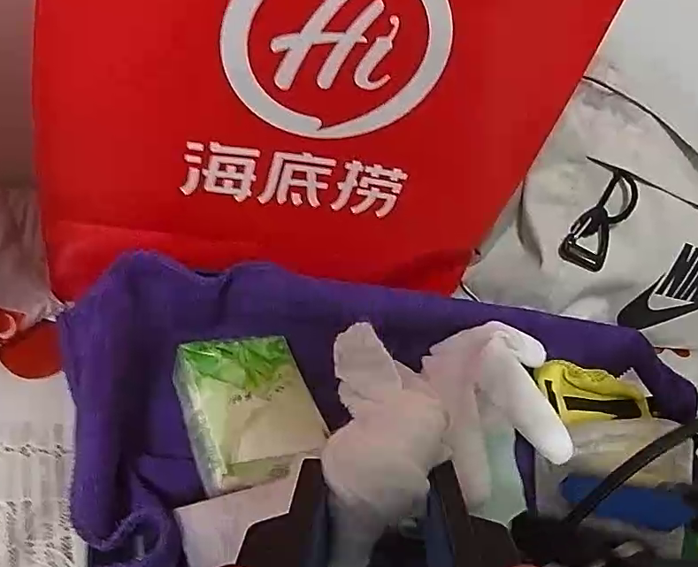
How far is the grey Nike bag at (641, 229) from where the picture was taken? (Unit: meters) Format: JSON
Answer:
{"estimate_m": 0.312}
How far away does the purple cloth bin at (119, 397) sit from the point where this was shot? (Unit: meters) Format: JSON
Answer:
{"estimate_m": 0.199}
Depth of the white glove at (411, 424) from the viewer? (Unit: meters) Format: JSON
Answer:
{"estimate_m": 0.120}
how far away is the spot at pixel (153, 263) from the camera in this shot
(Unit: meters) Format: JSON
Answer:
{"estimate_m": 0.239}
What is the depth value of the red bag at (332, 17)? (Unit: meters) Format: JSON
Answer:
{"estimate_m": 0.178}
How far away does the spot at pixel (664, 386) sit from the point where this was shot? (Unit: meters) Format: JSON
Answer:
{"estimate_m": 0.315}
